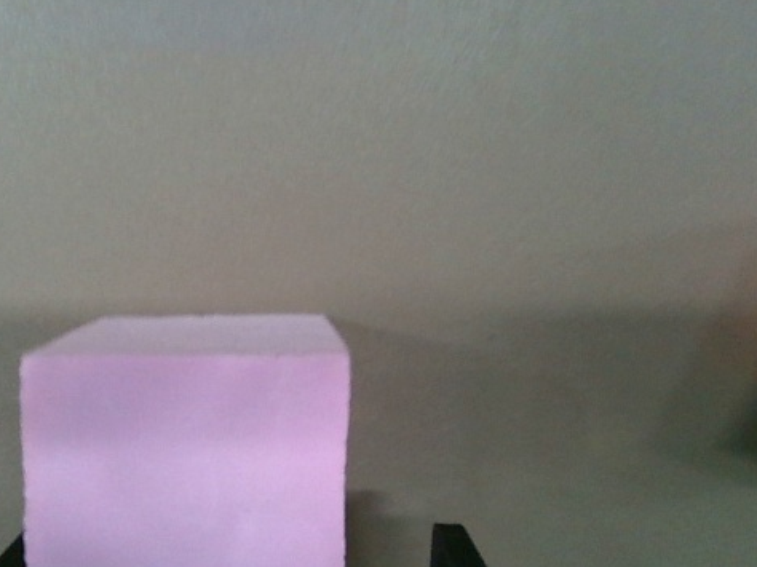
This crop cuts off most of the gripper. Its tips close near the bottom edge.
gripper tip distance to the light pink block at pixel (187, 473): 0.058 m
